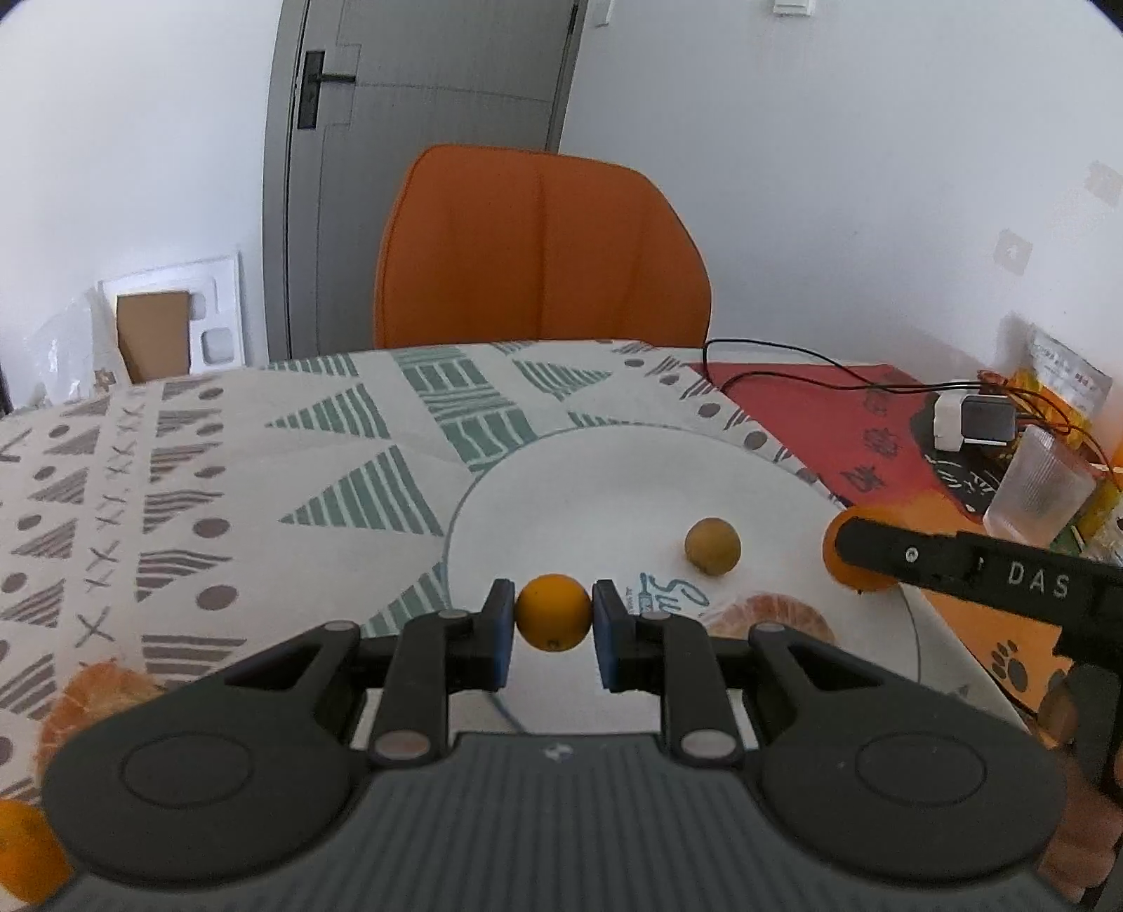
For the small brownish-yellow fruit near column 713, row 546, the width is 0.026 meters.
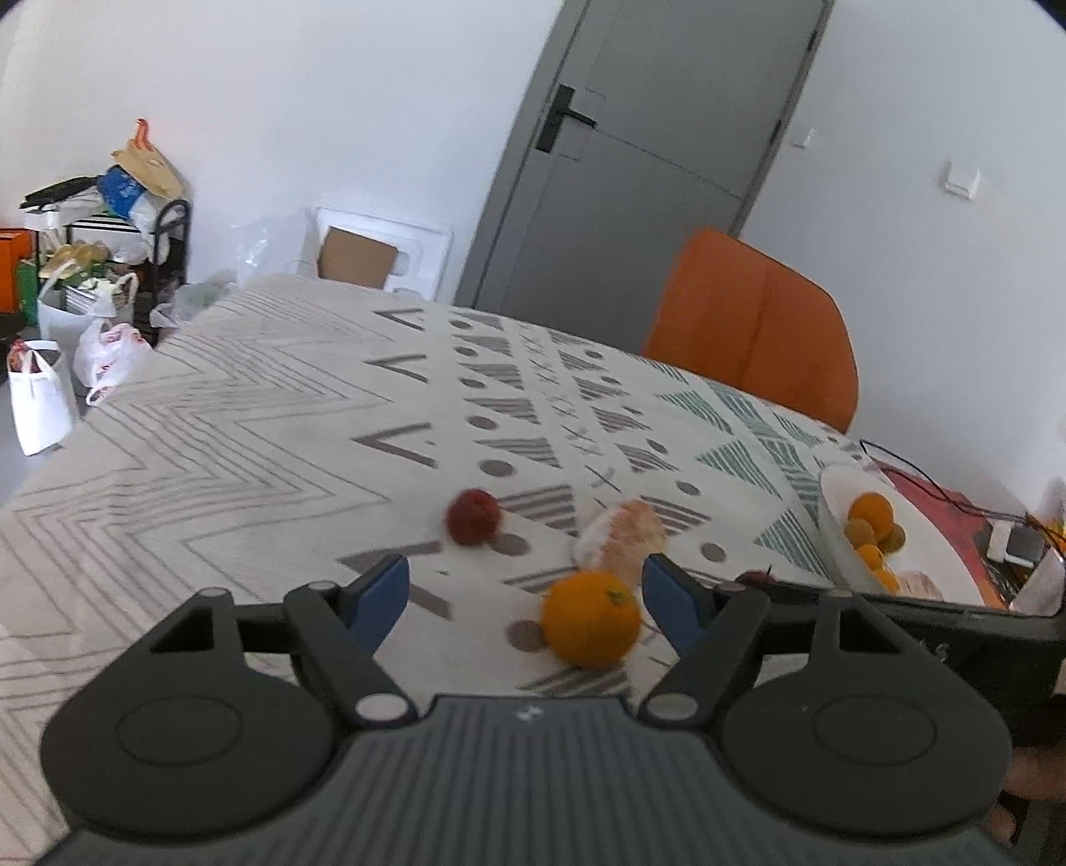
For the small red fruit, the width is 0.024 meters.
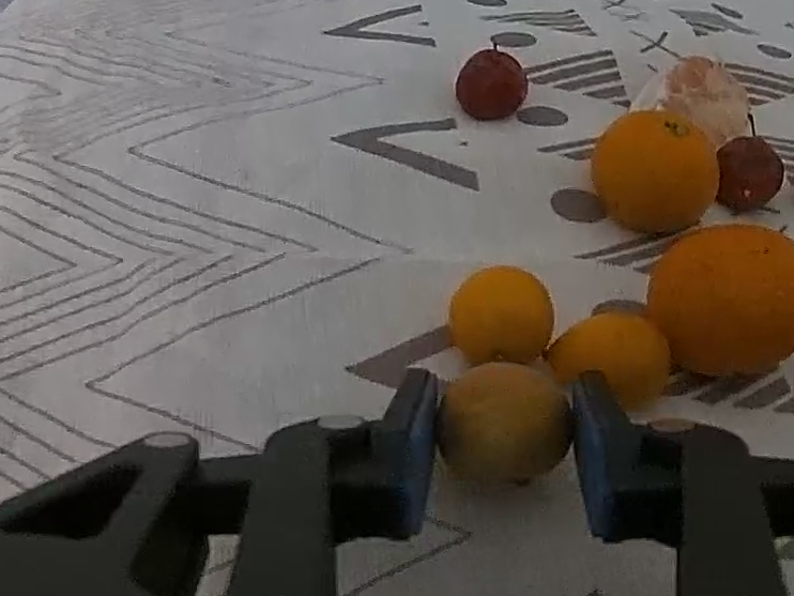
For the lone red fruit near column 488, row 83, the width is 0.026 meters.
